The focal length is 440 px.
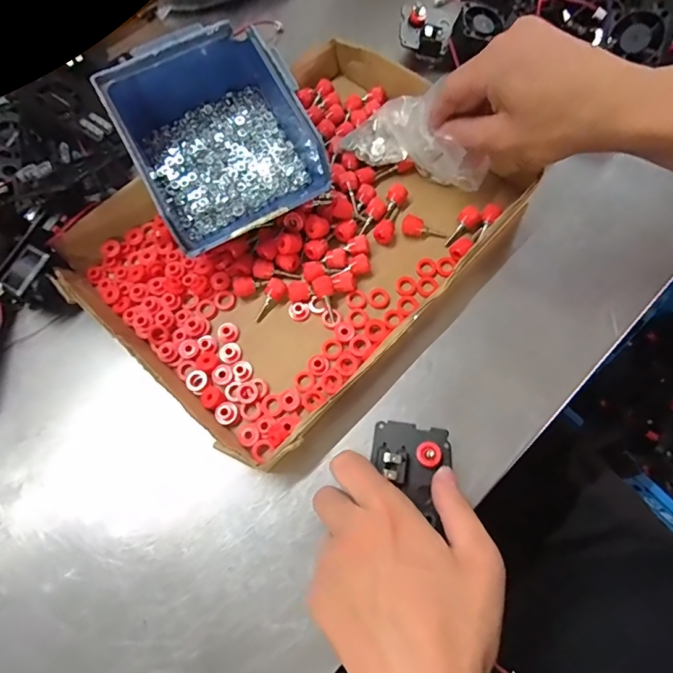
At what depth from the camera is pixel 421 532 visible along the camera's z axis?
0.23m

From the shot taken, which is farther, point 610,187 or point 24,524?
point 610,187

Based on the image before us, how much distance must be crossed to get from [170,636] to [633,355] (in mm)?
1045

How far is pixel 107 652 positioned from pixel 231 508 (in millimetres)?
115

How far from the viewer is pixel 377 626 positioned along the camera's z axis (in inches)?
7.97

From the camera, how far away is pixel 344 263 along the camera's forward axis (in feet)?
1.13

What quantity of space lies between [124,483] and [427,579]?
0.22 metres

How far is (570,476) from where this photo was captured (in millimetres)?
453

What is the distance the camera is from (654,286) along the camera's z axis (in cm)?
34.1

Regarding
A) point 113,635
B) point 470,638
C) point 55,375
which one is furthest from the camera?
point 55,375

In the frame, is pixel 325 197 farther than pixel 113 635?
Yes

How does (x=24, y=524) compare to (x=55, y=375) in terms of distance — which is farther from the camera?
(x=55, y=375)

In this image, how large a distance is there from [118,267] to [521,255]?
0.33 m

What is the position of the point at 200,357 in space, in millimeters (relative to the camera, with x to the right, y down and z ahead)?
(-100, 15, 329)

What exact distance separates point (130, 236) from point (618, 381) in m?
0.91

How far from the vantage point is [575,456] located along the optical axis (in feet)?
1.53

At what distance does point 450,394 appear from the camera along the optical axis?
321mm

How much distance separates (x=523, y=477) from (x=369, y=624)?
11.70 inches

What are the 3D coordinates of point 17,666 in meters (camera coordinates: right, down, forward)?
(-0.203, 0.210, 0.282)

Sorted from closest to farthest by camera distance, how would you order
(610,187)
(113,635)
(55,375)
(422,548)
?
1. (422,548)
2. (113,635)
3. (55,375)
4. (610,187)

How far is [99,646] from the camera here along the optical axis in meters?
0.28

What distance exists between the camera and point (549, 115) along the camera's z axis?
0.886ft

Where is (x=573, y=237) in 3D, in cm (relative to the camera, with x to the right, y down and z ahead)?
(20.2, -8.4, 37.7)
